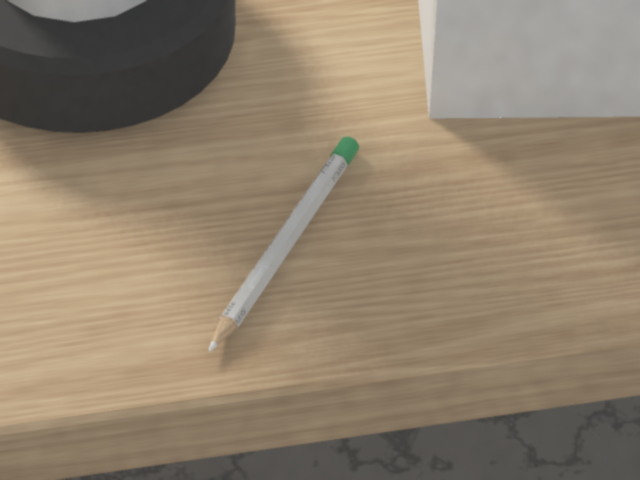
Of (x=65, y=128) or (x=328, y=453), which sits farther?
(x=328, y=453)

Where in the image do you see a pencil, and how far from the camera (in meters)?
[285, 239], 0.800 meters

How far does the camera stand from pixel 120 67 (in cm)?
81.9

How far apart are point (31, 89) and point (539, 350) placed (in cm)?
19.5

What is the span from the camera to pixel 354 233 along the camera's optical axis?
31.94 inches

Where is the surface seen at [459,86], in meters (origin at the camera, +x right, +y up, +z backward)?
(0.048, 0.053, -0.839)

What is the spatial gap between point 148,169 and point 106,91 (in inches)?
1.20

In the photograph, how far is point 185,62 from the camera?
834mm

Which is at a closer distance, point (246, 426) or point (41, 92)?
point (246, 426)

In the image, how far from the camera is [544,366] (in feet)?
2.561

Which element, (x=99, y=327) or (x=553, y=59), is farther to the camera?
(x=553, y=59)

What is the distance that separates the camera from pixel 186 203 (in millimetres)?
820

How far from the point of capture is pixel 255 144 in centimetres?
84.0

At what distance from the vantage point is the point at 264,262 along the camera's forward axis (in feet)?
2.600

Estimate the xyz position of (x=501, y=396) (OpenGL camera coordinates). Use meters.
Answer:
(0.059, -0.051, -0.788)

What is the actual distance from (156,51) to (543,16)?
0.131m

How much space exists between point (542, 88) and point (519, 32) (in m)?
0.028

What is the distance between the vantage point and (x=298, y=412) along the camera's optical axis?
77.3cm
